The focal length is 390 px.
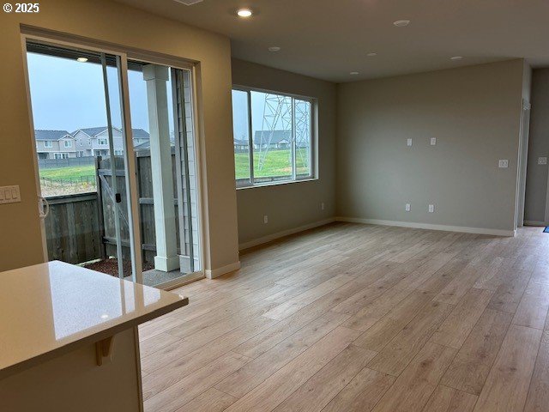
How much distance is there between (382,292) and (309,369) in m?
1.55

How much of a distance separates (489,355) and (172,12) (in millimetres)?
3602

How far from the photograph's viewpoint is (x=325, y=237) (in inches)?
246

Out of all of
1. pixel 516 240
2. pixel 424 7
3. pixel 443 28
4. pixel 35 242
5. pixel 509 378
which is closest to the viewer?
pixel 509 378

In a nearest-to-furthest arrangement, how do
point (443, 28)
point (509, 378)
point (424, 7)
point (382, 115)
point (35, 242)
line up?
point (509, 378)
point (35, 242)
point (424, 7)
point (443, 28)
point (382, 115)

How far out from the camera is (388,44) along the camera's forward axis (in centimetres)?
464

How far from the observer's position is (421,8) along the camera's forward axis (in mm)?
3457

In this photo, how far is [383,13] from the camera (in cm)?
357

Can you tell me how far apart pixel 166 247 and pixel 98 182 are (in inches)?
39.2

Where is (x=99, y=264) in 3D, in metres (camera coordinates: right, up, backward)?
(-1.49, -0.50, -3.35)

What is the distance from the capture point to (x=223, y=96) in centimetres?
422

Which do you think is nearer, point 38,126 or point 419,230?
point 38,126

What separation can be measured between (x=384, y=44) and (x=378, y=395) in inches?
154

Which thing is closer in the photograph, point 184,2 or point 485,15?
point 184,2

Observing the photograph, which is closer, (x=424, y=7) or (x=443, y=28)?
(x=424, y=7)

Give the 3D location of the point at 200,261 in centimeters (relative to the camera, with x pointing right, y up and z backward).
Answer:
(-80, -60, -426)

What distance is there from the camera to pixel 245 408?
208 cm

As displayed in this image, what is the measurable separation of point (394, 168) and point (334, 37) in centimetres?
323

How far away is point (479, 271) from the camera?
432 cm

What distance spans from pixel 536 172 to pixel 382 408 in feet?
20.4

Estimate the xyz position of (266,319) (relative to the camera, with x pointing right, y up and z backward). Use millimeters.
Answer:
(-66, -919, -3191)

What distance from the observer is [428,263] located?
4.68 m

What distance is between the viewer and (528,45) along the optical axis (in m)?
4.81
